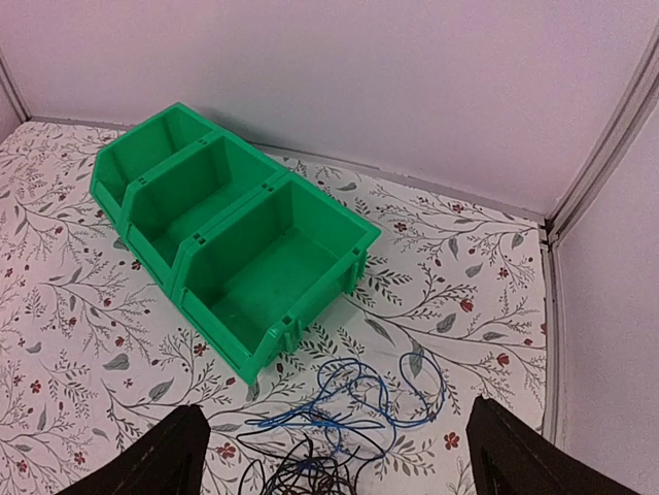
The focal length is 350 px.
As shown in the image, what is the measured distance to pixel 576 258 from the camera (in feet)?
1.350

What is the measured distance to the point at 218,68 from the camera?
443 mm

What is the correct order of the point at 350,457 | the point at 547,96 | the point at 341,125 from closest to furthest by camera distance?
the point at 350,457, the point at 547,96, the point at 341,125

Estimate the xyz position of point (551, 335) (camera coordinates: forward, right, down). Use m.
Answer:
(0.355, 0.264, 0.108)

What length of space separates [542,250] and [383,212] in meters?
0.231

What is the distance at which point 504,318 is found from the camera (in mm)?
361

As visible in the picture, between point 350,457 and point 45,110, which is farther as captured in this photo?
point 45,110

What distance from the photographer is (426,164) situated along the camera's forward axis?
0.482 metres

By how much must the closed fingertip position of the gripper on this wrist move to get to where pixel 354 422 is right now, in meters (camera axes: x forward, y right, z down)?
(0.201, 0.021, 0.110)

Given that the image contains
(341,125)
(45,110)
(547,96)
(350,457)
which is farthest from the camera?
(45,110)

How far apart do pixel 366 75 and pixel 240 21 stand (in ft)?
0.584

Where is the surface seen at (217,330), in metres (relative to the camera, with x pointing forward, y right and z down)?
(0.299, -0.102, 0.077)

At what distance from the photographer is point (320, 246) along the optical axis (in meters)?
0.404

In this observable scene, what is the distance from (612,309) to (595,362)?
6.2cm

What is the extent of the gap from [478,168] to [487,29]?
0.201 m

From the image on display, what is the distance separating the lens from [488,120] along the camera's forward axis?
0.395m

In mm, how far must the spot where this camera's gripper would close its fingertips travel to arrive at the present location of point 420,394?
251

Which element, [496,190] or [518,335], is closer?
[518,335]

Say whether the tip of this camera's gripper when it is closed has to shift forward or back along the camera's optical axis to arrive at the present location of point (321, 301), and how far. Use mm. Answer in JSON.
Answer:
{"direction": "forward", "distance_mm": 241}

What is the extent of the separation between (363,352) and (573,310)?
28.6 cm

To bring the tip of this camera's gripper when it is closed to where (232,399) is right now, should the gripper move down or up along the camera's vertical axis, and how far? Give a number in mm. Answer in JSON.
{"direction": "down", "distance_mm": 94}

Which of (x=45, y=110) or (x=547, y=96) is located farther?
(x=45, y=110)

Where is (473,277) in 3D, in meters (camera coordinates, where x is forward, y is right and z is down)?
(0.391, 0.168, 0.039)

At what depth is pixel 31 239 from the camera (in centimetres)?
39.7

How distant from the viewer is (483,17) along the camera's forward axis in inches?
11.71

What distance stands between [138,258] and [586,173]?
56.9 centimetres

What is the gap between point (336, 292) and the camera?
1.168 ft
